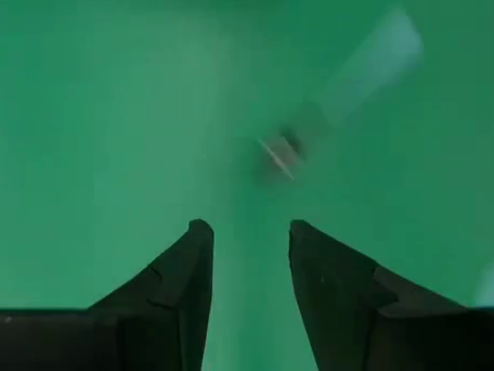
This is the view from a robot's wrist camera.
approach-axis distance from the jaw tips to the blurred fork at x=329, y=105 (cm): 19.1
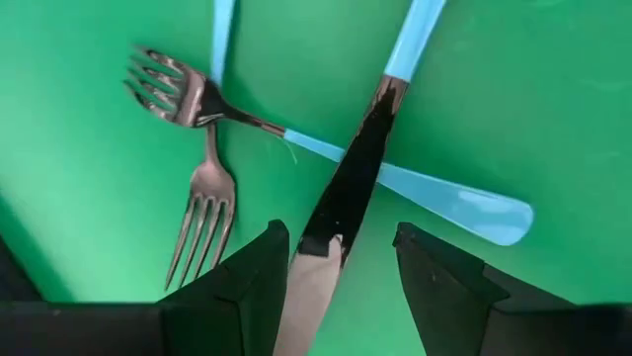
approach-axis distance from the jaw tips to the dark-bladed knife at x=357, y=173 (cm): 0.9
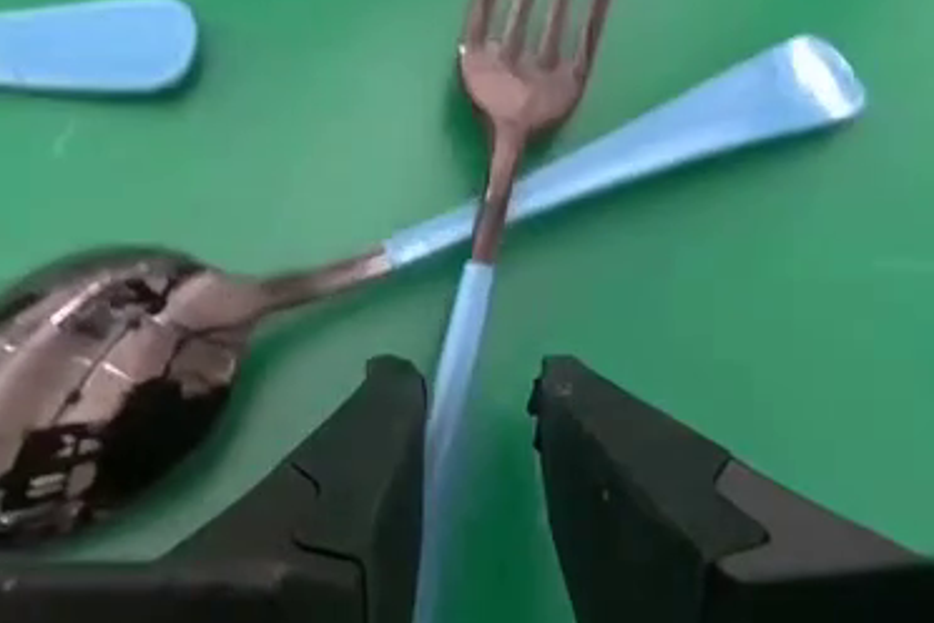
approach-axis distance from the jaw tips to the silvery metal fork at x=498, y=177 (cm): 2.1
